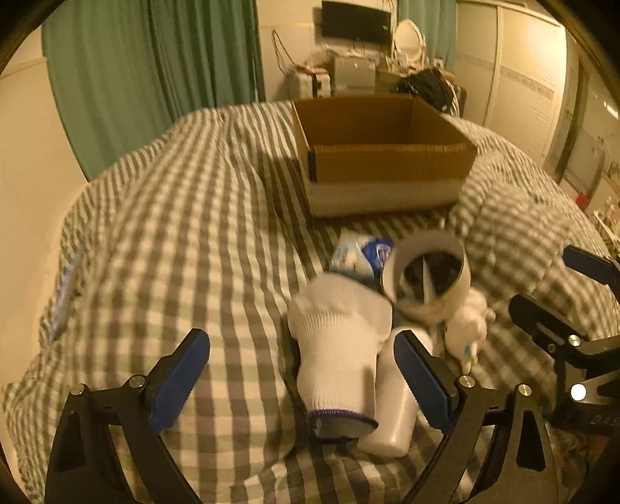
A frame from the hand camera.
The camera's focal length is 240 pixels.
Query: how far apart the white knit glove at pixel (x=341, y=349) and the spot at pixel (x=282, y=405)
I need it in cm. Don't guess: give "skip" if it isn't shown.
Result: 4.8
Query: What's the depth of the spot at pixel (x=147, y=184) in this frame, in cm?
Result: 19.4
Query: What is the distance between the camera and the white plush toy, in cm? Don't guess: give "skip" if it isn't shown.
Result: 14.5
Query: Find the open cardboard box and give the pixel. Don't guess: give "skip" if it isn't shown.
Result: (x=384, y=155)
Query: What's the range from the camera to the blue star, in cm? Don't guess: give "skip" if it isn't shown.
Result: skip
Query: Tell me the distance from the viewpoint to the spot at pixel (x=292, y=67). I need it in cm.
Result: 164.1
